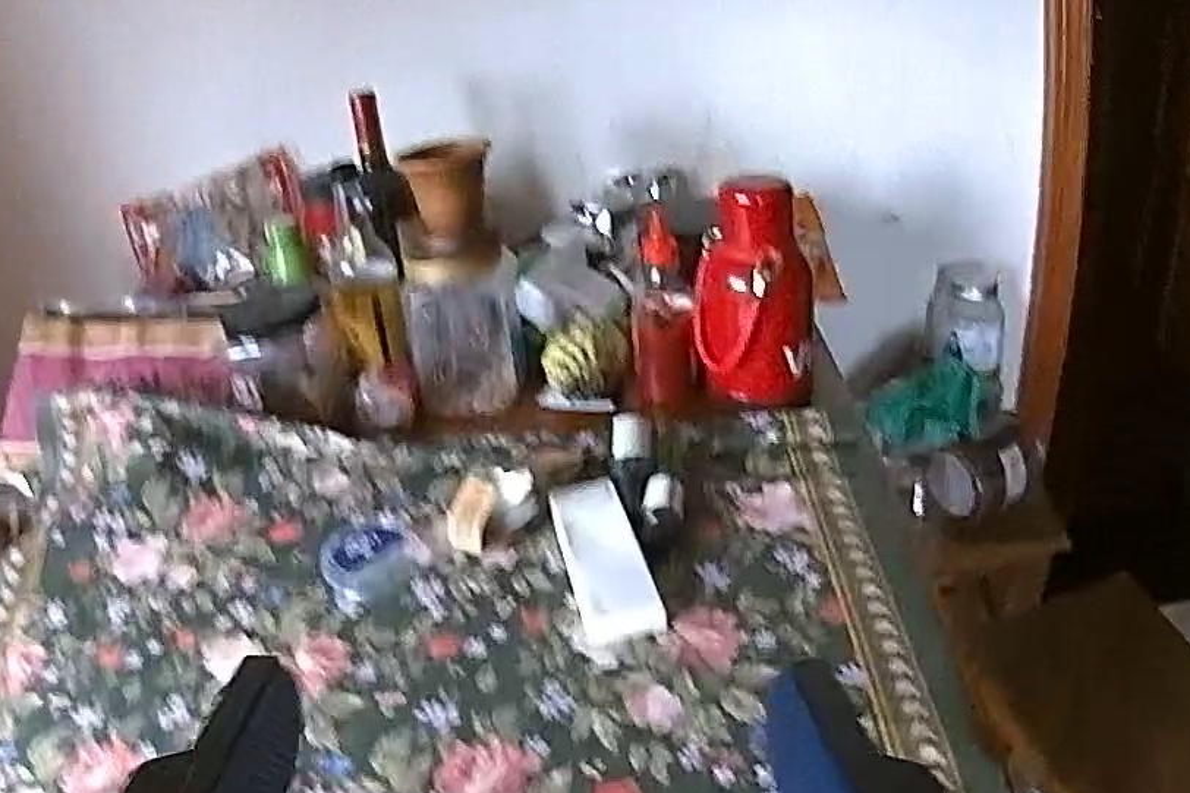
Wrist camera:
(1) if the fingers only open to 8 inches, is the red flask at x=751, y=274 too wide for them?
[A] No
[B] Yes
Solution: A
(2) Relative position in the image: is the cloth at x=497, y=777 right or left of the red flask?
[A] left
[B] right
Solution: A
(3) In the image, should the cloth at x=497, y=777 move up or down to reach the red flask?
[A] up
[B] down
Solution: A
